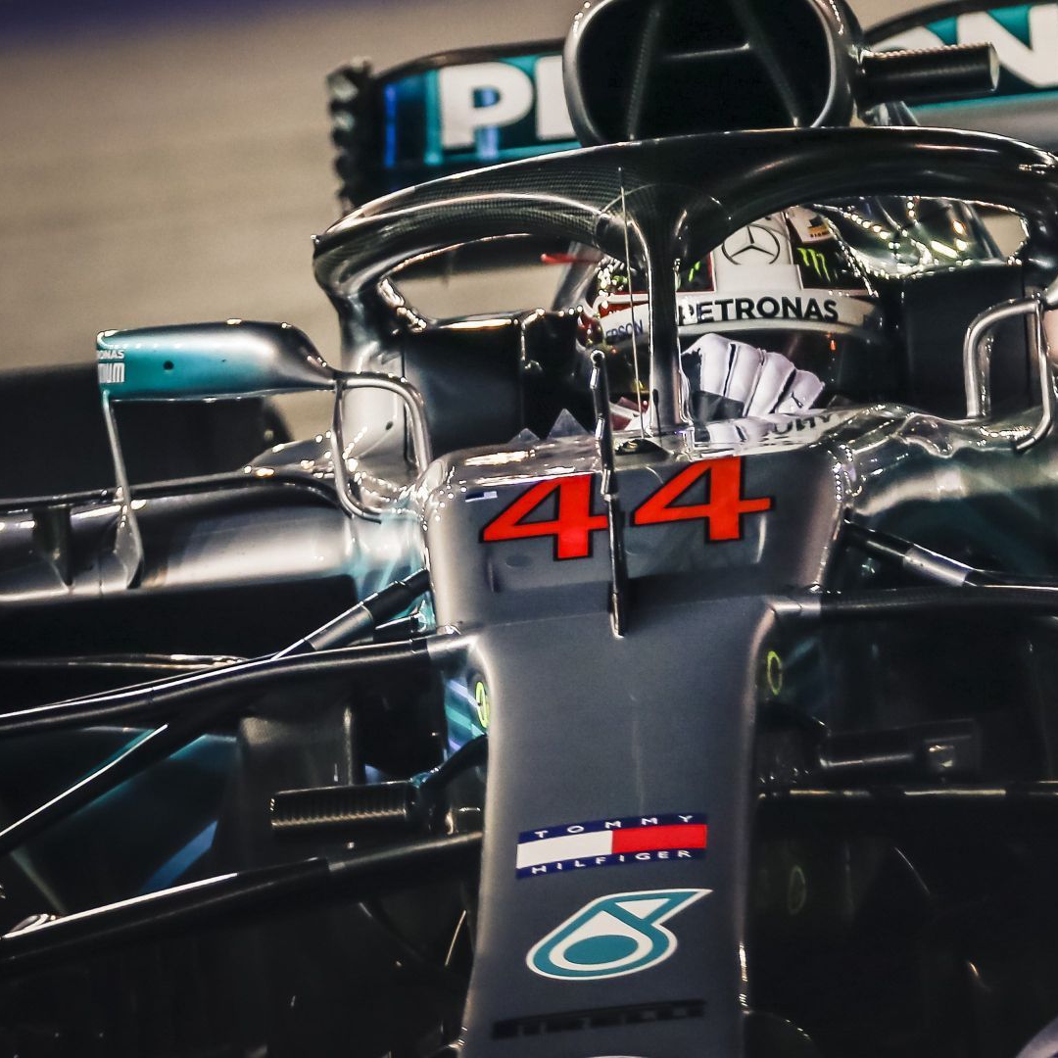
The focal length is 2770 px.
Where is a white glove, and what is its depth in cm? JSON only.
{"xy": [746, 381], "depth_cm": 257.2}
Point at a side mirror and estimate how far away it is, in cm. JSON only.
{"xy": [227, 377], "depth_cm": 229.4}
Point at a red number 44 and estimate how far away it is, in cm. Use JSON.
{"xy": [650, 512], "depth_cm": 209.5}
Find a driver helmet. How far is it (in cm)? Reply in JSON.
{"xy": [753, 324], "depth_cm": 266.8}
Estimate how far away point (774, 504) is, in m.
2.119
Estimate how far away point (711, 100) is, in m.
2.574
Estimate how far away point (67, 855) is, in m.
2.914
